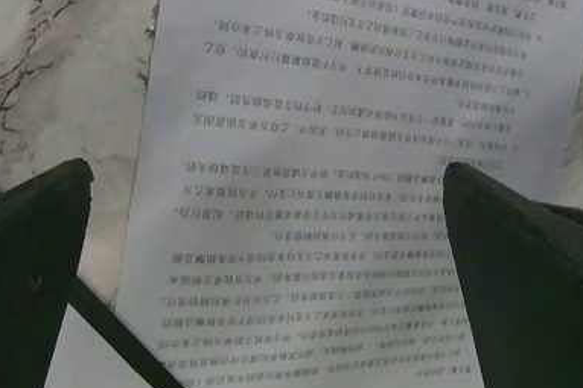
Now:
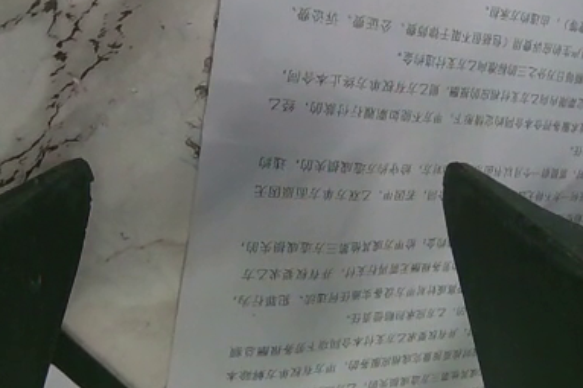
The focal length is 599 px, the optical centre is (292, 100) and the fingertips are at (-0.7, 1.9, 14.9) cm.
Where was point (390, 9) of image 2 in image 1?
out of view
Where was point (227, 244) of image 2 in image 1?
[170, 162]
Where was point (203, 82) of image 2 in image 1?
[151, 26]
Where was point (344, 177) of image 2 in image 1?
[266, 111]
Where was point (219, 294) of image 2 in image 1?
[163, 206]
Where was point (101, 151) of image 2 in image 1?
[68, 77]
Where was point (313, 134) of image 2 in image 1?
[240, 74]
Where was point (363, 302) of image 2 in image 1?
[284, 221]
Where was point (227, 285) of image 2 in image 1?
[170, 198]
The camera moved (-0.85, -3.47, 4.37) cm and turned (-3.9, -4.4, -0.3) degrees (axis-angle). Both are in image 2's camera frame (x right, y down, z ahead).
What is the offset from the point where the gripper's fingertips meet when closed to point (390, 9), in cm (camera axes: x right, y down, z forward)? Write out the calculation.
Match in image 1: out of view, so can't triangulate
Depth by eye ≈ 17.5 cm
Right of the camera = (x − centre x) × depth / focal length = (390 − 292) × 17.5 / 599 = 2.9 cm
Down from the camera = (y − centre y) × depth / focal length = (9 − 100) × 17.5 / 599 = -2.7 cm
From the fingertips = (right, down, depth) − fingertips = (2.9, -2.7, 17.5) − (-0.7, 1.9, 14.9) = (3.6, -4.6, 2.6) cm
Would the fingertips close on that exact spot? no
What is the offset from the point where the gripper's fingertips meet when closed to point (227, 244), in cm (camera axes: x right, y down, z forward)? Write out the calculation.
Match in image 1: (170, 162)
Lens distortion: small
Without the rotation = (170, 162) rotated by (3.9, 4.4, 0.3) degrees = (218, 120)
Shift in y = 120 − 244 = -124 px
Pixels from centre = 120 − 100 = 20 px
Depth = (focal length × move down − pixels from centre × move ahead) / shift = (599 × (-3.47) − 20 × 4.37) / (-124) = (-2078.53 − 87.4) / (-124) = -2165.93 / (-124) = 17.5 cm
Right of the camera = (x − centre x) × depth / focal length = (227 − 292) × 17.5 / 599 = -1.9 cm
Down from the camera = (y − centre y) × depth / focal length = (244 − 100) × 17.5 / 599 = 4.2 cm
From the fingertips = (right, down, depth) − fingertips = (-1.9, 4.2, 17.5) − (-0.7, 1.9, 14.9) = (-1.2, 2.3, 2.6) cm
Would the fingertips close on that exact spot? no
